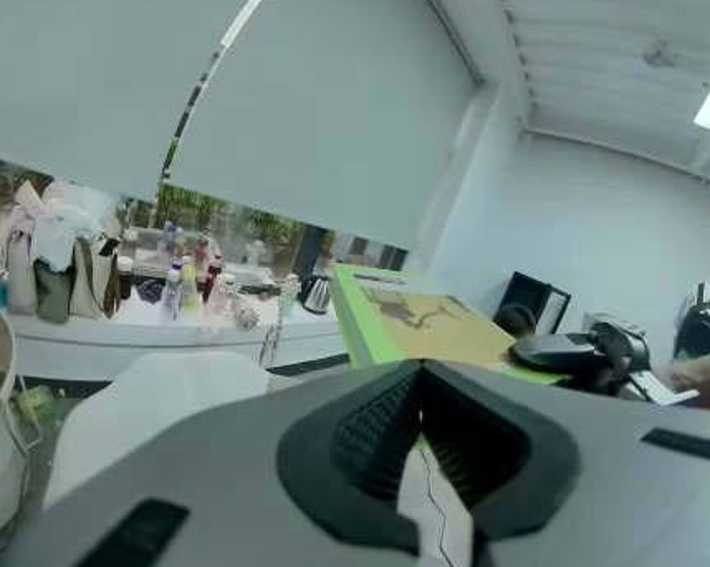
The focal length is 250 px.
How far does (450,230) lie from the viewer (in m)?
2.060

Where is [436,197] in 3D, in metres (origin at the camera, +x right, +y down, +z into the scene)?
(0.693, -0.752, 2.003)

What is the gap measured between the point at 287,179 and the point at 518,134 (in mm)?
2882

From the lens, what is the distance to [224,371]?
0.806m

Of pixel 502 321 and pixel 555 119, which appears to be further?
pixel 555 119

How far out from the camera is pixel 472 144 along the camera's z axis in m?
1.770

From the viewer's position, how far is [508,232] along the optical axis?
8.190 ft

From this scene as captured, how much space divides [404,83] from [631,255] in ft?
9.293

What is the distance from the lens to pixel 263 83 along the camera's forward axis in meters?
0.881

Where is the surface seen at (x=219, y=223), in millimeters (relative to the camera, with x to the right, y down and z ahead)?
(-787, -314, 1384)

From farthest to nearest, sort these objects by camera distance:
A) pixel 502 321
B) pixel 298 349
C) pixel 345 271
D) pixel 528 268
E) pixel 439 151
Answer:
pixel 528 268
pixel 439 151
pixel 298 349
pixel 502 321
pixel 345 271

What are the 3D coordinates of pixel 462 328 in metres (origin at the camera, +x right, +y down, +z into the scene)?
(0.106, 0.048, 0.236)

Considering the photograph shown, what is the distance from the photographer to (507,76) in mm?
1467

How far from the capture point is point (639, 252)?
5.036 feet

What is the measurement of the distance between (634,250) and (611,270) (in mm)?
353

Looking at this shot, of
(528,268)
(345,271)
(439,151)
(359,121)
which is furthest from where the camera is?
(528,268)

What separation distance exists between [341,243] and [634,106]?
304.4 centimetres

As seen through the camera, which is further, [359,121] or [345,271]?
[359,121]

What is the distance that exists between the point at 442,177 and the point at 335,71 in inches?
51.98

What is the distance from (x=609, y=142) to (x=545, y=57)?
130.9cm

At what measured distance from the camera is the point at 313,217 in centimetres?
137.7

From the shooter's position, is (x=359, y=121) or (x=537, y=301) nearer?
(x=359, y=121)

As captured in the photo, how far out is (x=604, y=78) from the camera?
38.84 inches
